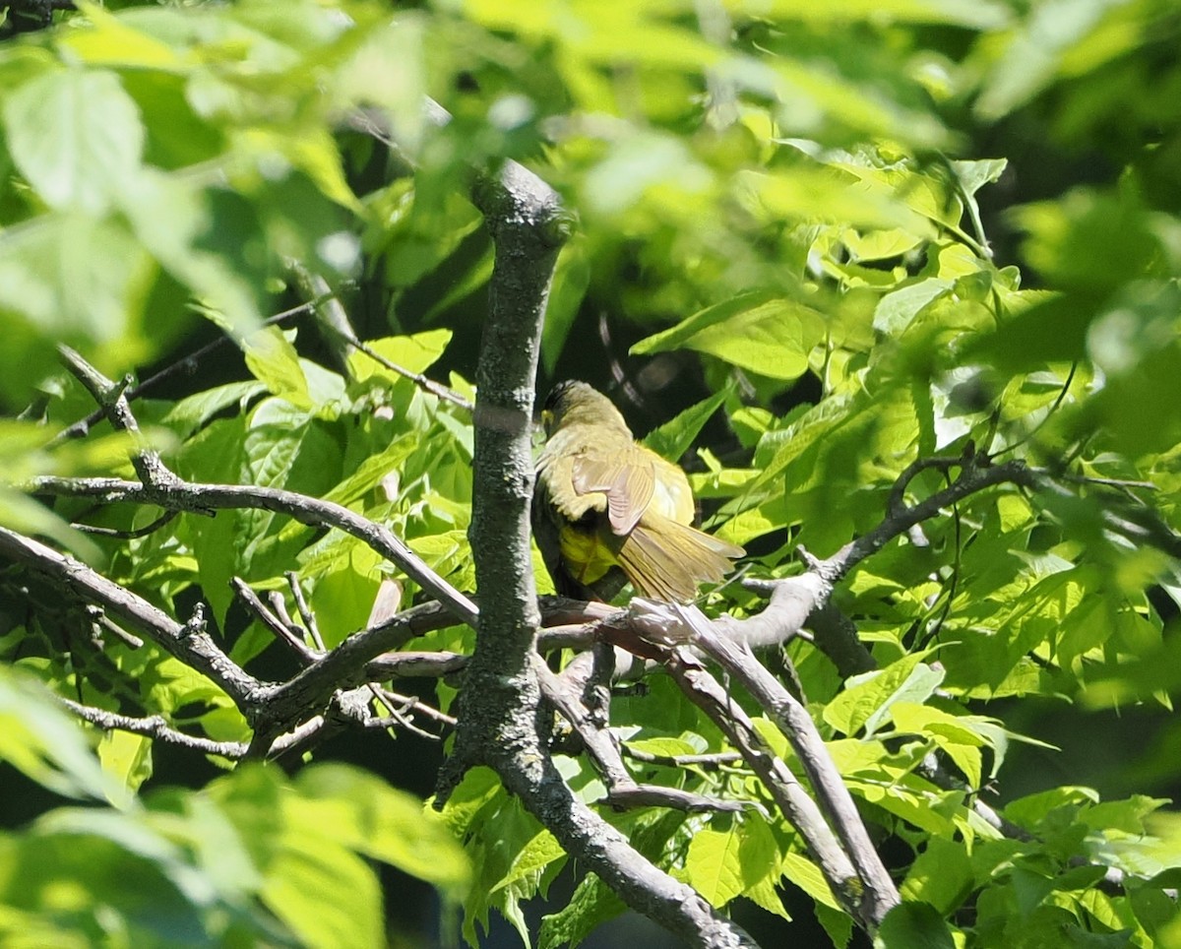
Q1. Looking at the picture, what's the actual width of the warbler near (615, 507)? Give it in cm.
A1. 7.1 cm

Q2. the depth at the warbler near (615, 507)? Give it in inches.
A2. 32.8 in

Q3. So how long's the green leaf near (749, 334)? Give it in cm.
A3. 6.6 cm

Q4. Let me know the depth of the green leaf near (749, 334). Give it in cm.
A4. 67.6 cm

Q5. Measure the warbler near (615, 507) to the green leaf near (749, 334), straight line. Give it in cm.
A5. 17.6 cm

